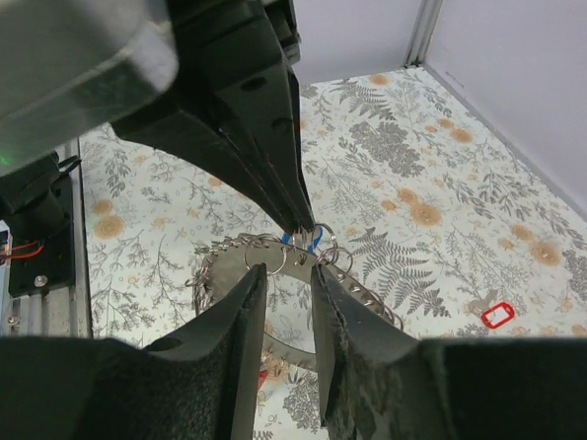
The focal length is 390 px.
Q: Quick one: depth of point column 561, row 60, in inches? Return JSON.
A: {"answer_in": 23.5}
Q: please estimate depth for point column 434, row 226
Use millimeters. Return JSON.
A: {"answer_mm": 563}
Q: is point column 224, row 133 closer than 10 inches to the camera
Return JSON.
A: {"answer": true}
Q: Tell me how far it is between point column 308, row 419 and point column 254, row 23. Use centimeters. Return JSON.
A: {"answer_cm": 38.5}
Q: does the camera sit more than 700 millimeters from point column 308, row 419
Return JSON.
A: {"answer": false}
